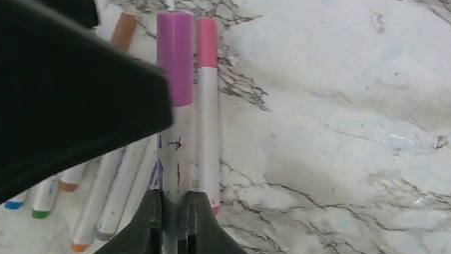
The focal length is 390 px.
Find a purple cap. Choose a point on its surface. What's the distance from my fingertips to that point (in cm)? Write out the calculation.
Where the fingertips would meet: at (177, 198), depth ≈ 14.9 cm
Purple cap: at (175, 55), depth ≈ 12.9 cm
Forward = object depth − fingertip depth = 12.9 − 14.9 = -2.0 cm
Right of the fingertips ≈ 0.0 cm
Down from the fingertips ≈ -4.9 cm
Total distance = √(forward² + right² + down²) = √((-2.0)² + 0.0² + (-4.9)²) = 5.3 cm
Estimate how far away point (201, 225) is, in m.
0.106
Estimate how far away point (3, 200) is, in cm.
7.7
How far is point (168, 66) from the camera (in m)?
0.130
